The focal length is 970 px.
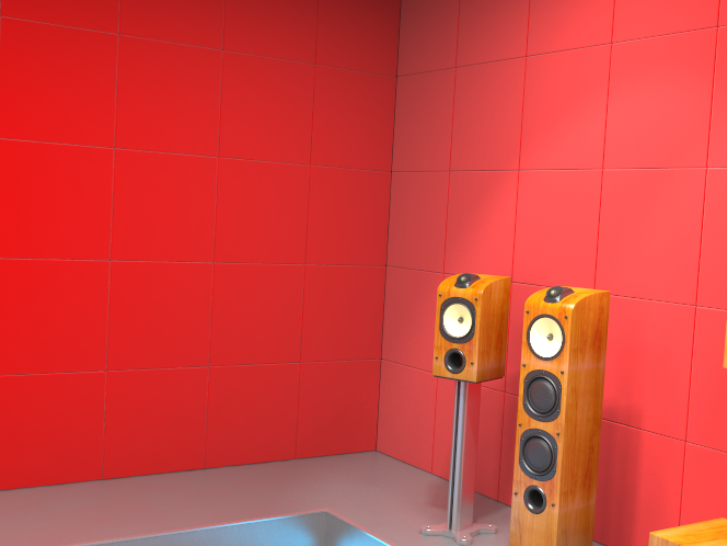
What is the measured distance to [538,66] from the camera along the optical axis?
13.9ft

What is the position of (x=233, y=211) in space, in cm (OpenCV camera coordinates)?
(-62, -30, 468)

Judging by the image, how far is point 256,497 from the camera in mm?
4280

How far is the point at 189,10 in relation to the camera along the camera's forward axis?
4.48 m

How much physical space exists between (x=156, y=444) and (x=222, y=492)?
45 centimetres

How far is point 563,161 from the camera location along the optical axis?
13.4 ft

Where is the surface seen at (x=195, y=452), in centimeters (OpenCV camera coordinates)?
(-81, 86, 466)

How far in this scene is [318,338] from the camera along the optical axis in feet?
16.4

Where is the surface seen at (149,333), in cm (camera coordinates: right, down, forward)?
(-99, 28, 449)

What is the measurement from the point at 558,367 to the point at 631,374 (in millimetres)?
563

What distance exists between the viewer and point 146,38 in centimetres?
438

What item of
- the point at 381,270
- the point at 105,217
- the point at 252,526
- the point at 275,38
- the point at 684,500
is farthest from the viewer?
the point at 381,270

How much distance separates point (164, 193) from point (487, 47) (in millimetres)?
1638

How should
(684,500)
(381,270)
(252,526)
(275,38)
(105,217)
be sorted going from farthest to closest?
(381,270)
(275,38)
(105,217)
(252,526)
(684,500)

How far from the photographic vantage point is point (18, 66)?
13.4ft

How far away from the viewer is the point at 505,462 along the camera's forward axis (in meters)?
4.37

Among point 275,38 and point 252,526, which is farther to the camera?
point 275,38

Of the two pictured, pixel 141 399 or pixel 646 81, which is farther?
pixel 141 399

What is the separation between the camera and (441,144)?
4791 millimetres

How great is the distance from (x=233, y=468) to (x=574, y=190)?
211cm

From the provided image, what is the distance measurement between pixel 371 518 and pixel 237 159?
180cm

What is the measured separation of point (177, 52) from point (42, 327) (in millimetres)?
1379
